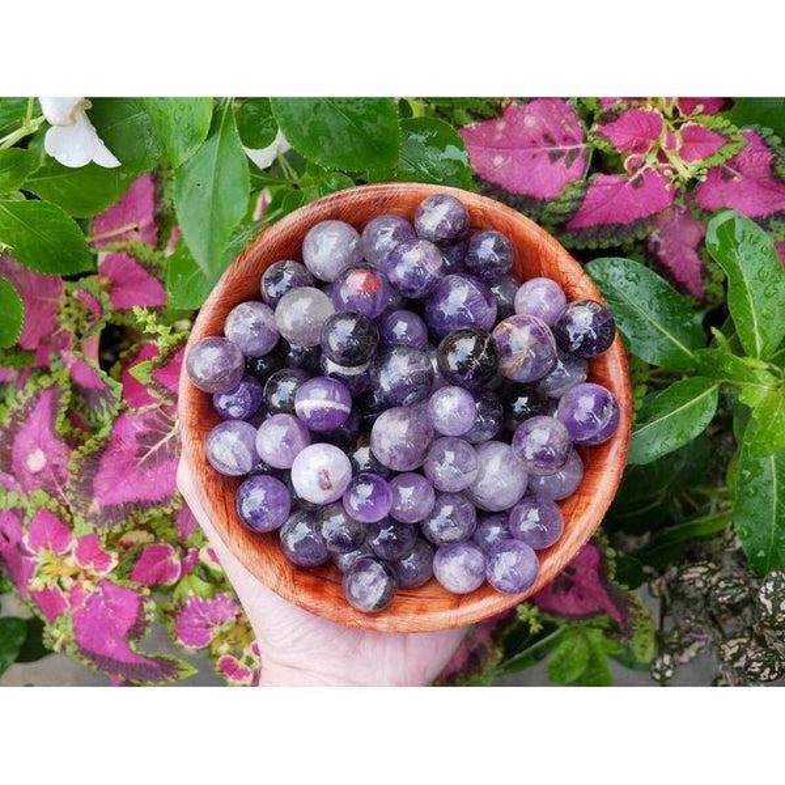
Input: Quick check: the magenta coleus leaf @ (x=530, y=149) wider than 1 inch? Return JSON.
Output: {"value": true}
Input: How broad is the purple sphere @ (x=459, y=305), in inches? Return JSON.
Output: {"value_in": 1.0}
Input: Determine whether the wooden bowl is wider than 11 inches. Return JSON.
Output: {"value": false}
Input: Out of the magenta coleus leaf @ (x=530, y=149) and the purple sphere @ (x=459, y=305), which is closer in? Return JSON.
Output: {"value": "purple sphere"}
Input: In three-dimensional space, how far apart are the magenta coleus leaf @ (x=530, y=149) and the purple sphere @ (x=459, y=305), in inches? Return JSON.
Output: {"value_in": 4.6}
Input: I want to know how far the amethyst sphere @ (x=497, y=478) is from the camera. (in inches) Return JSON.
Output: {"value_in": 19.3}
